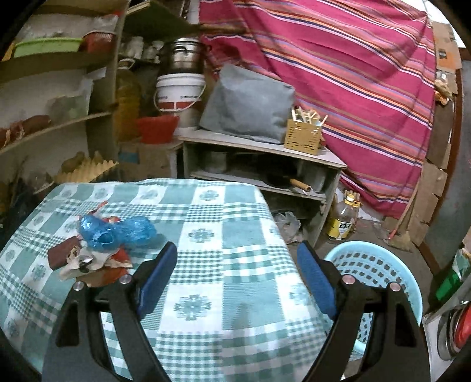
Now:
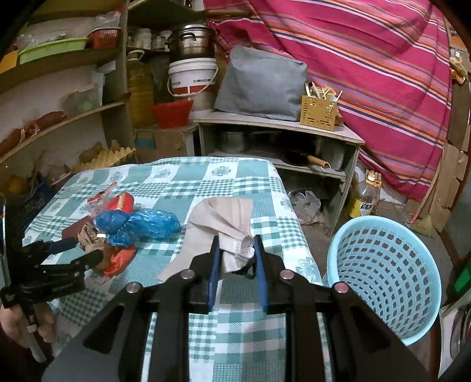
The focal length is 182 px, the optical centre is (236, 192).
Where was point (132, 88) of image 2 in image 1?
[120, 98]
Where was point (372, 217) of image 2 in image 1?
[355, 241]
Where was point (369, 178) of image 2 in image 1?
[348, 198]
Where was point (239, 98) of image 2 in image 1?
[224, 118]
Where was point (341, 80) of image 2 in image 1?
[326, 104]
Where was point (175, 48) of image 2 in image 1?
[166, 61]
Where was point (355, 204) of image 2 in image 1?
[334, 223]
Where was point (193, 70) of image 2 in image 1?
[181, 85]
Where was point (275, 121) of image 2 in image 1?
[259, 143]
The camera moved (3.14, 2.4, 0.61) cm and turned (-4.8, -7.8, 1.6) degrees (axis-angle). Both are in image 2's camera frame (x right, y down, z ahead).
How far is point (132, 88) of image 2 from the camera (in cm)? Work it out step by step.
Match in image 1: (120, 98)
Lens distortion: too large to triangulate
Depth by eye ≈ 74.4 cm
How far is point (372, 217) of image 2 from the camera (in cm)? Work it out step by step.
Match in image 1: (355, 241)
Lens distortion: too large to triangulate
Depth by eye ≈ 26.8 cm
